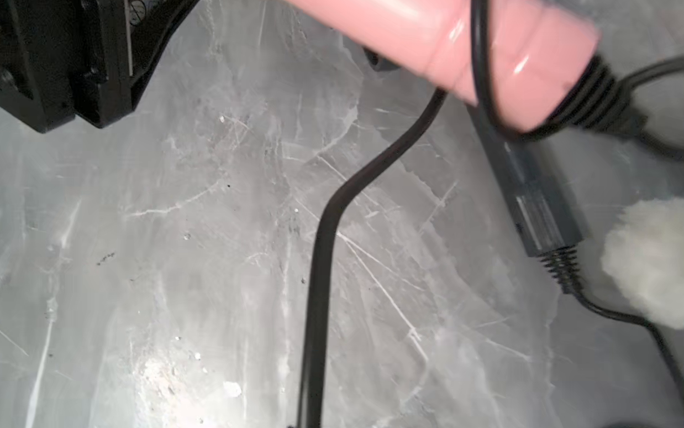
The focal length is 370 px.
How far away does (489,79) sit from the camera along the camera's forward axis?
135 mm

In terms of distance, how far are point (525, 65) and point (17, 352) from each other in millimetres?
390

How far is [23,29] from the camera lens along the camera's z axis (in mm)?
102

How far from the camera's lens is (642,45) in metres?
0.340

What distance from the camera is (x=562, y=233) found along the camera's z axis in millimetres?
262

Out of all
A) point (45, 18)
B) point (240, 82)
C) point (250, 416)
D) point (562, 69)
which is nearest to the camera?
point (45, 18)

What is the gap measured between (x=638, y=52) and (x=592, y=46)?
0.872ft

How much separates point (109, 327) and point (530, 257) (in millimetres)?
330

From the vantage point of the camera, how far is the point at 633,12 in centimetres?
35.0

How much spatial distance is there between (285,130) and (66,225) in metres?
0.214

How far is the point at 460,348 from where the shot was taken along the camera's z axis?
271 mm

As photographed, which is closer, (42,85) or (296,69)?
(42,85)

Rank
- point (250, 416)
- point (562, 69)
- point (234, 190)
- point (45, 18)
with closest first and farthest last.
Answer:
point (45, 18) < point (562, 69) < point (250, 416) < point (234, 190)

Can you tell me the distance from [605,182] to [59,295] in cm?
44.3

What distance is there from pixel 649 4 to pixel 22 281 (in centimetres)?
57.2

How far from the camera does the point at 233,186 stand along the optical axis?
31.2 cm

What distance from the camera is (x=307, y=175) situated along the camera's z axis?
0.313 metres

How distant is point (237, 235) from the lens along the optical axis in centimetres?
29.9

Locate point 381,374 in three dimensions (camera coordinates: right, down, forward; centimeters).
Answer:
(2.7, 10.7, 26.6)

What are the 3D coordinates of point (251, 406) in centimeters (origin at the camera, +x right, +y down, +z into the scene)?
(-6.8, 13.2, 25.9)

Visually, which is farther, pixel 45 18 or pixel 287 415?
pixel 287 415

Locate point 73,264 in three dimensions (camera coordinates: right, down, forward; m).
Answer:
(-0.236, 0.040, 0.294)

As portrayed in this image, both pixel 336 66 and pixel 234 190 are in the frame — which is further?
pixel 336 66
